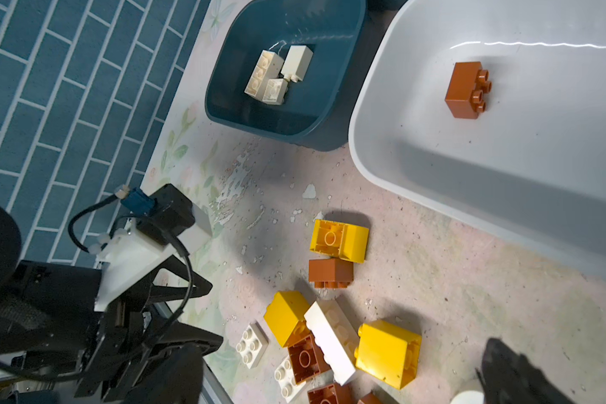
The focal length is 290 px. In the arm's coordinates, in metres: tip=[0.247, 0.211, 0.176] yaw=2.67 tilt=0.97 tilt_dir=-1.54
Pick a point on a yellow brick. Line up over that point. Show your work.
Yellow brick: at (388, 351)
Spot straight below the gripper: (457, 325)
Gap right in the picture: about -0.045 m
Gap up in the picture: about -0.016 m
Picture right, in the arm's axes = (cos(yaw), sin(yaw)) = (cos(2.67), sin(2.67)) = (-0.891, 0.454)
Picture up, in the arm's axes = (-sin(yaw), cos(yaw)) = (-0.454, -0.891)
Move = gap right * picture right + gap up * picture up = -0.045 * (-0.891, 0.454) + (-0.016) * (-0.454, -0.891) = (0.047, -0.006) m
Goal = tip + move = (0.247, 0.211) + (0.047, -0.006) = (0.294, 0.205) m
Distance to move = sqrt(0.047^2 + (-0.006)^2) = 0.047 m
Lined up already (within 0.02 m)? 0.047 >= 0.02, so no
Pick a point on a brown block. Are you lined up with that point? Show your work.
Brown block: at (470, 83)
Spot straight below the gripper: (457, 325)
Gap right in the picture: about 0.042 m
Gap up in the picture: about 0.164 m
Picture right, in the arm's axes = (cos(yaw), sin(yaw)) = (cos(2.67), sin(2.67)) = (-0.891, 0.454)
Picture up, in the arm's axes = (-sin(yaw), cos(yaw)) = (-0.454, -0.891)
Move = gap right * picture right + gap up * picture up = 0.042 * (-0.891, 0.454) + 0.164 * (-0.454, -0.891) = (-0.112, -0.127) m
Goal = tip + move = (0.247, 0.211) + (-0.112, -0.127) = (0.135, 0.084) m
Distance to move = sqrt((-0.112)^2 + (-0.127)^2) = 0.169 m
Lined up (within 0.02 m)? 0.169 >= 0.02, so no
